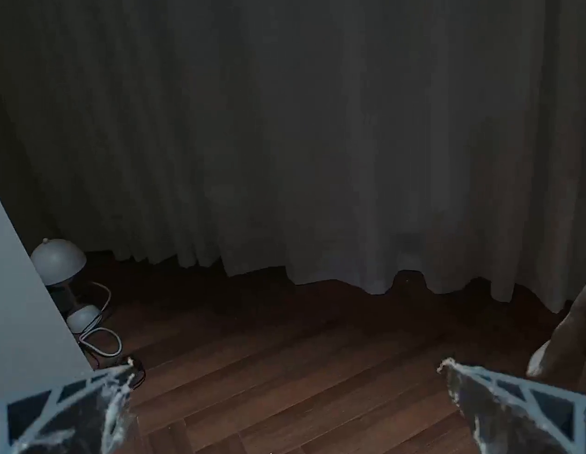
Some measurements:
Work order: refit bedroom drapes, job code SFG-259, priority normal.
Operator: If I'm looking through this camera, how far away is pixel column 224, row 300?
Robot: 1.44 metres
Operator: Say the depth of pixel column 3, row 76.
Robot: 1.55 metres
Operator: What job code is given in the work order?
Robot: The job code is SFG-259.
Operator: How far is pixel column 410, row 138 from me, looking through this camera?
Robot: 1.14 metres
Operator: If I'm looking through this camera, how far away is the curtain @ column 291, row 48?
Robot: 1.11 metres
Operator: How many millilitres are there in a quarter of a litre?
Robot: 250 millilitres
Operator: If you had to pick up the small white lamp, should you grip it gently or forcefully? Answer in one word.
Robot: Gently
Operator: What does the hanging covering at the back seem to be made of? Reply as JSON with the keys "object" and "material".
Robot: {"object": "curtain", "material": "fabric"}
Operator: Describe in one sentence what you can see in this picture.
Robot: In a dimly lit room, a long curtain hangs just above a brown wood-look floor, with a small white dome-shaped lamp and its cord at the left and the tips of your gripper at the bottom.
